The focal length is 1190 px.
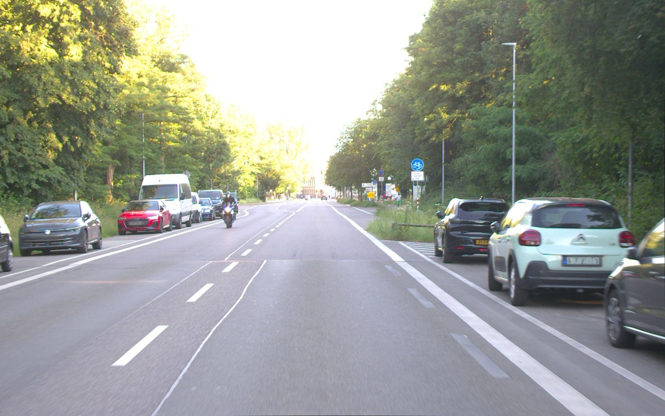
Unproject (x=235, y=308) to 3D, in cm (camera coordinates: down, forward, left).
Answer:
(135, 1556, 124)

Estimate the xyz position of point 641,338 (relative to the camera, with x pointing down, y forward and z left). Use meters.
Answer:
(1.31, 11.63, -3.05)

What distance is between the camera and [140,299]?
1712cm

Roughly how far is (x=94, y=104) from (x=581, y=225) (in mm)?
41996

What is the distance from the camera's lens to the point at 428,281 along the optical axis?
67.0 ft

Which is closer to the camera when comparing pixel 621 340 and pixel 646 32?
pixel 621 340

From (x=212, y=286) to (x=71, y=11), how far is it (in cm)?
3881

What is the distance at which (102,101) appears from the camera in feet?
182

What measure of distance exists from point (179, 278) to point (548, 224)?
739 cm

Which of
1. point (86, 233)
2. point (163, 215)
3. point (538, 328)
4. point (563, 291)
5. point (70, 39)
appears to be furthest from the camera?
point (70, 39)

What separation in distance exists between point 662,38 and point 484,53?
4663 centimetres

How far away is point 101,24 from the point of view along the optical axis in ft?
194

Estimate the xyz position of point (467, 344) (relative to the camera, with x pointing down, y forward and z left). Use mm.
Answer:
(1410, 11986, -1387)

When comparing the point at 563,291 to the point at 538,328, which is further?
the point at 563,291

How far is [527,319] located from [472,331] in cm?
163

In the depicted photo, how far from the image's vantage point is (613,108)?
85.0 feet

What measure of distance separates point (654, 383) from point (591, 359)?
1.46 m

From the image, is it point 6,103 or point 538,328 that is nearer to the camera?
point 538,328

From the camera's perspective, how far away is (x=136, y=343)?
1196 centimetres

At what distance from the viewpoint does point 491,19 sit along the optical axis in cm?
6964

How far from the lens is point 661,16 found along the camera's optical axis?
2246 centimetres

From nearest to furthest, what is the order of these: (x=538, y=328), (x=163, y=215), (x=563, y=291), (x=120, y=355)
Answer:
(x=120, y=355) < (x=538, y=328) < (x=563, y=291) < (x=163, y=215)

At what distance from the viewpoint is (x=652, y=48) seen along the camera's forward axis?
26.7 meters
